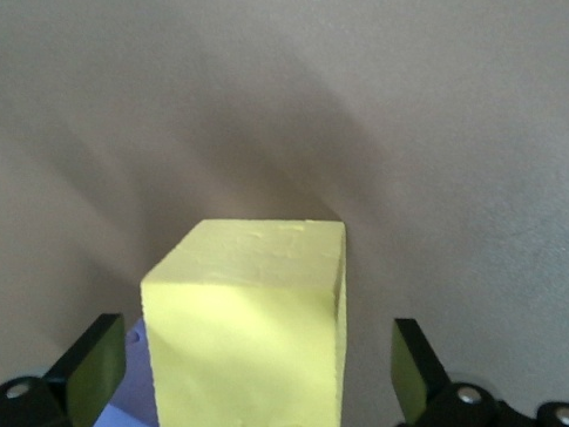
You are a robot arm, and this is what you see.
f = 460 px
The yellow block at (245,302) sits 32 millimetres from the gripper's fingertips.
